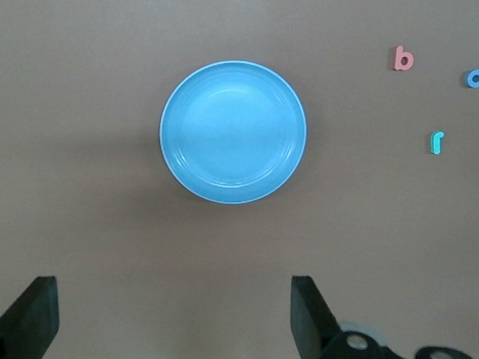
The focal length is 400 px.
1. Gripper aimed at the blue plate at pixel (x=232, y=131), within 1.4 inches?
no
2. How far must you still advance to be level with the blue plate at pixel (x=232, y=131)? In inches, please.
15.3
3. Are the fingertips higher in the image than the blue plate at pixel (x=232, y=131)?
no
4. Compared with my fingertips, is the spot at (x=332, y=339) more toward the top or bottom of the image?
bottom
